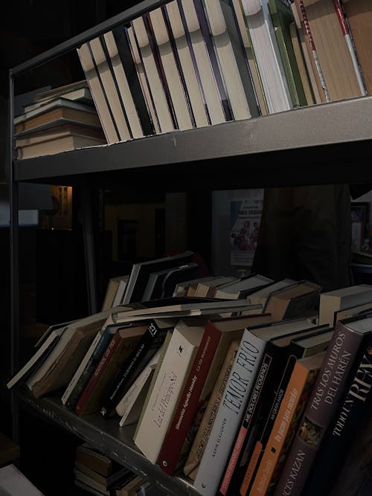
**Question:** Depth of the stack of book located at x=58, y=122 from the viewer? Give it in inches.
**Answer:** 45.1 inches

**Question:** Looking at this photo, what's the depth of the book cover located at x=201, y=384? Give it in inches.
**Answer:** 33.4 inches

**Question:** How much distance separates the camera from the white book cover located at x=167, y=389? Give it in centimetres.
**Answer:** 87.3 centimetres

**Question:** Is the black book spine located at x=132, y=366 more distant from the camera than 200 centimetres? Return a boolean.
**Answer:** false

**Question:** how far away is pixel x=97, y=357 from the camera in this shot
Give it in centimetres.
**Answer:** 99.5 centimetres

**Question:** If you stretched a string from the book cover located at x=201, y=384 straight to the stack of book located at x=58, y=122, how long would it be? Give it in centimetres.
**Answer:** 59.2 centimetres

